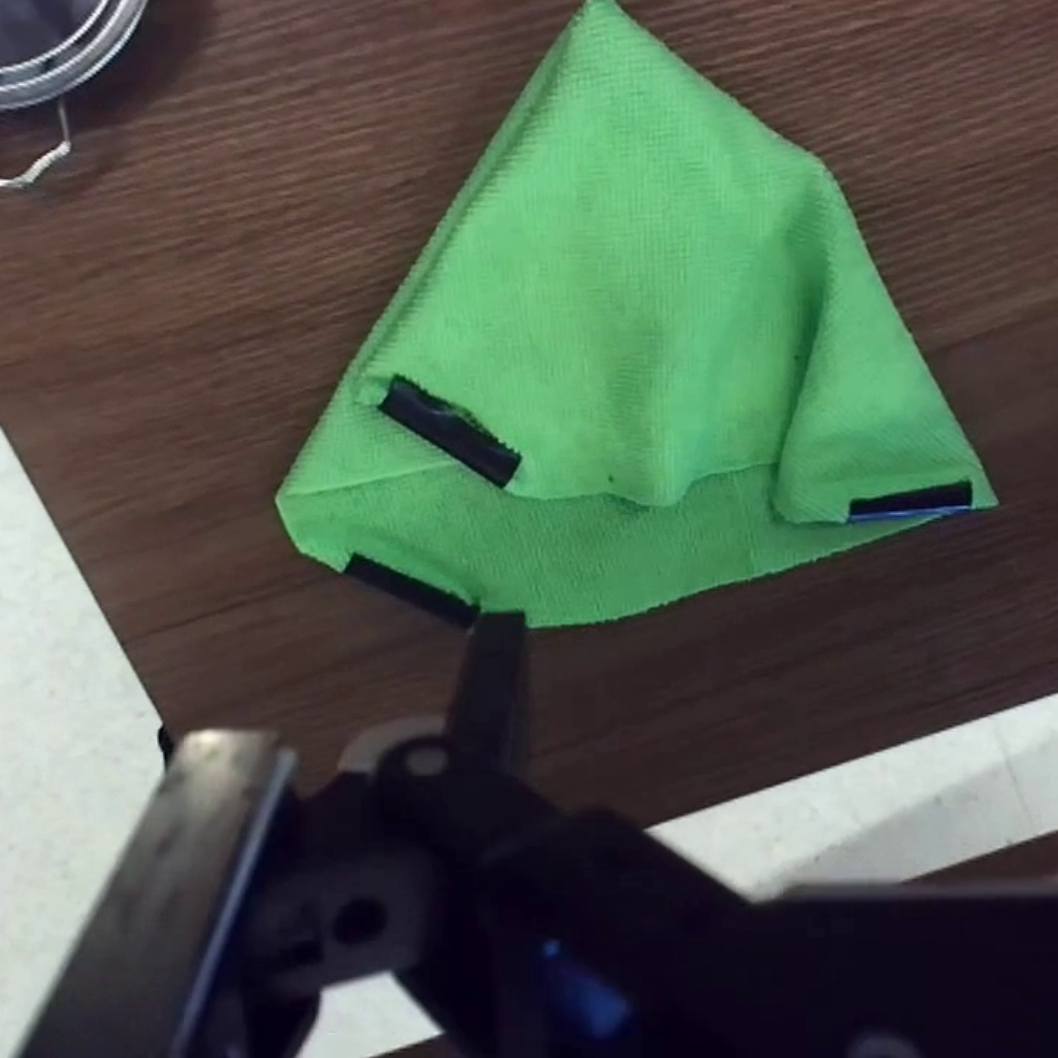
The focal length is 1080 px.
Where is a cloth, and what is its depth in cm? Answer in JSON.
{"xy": [638, 325], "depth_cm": 31.9}
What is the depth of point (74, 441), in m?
0.34
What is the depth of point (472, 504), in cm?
35.1
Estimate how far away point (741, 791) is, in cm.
41.5
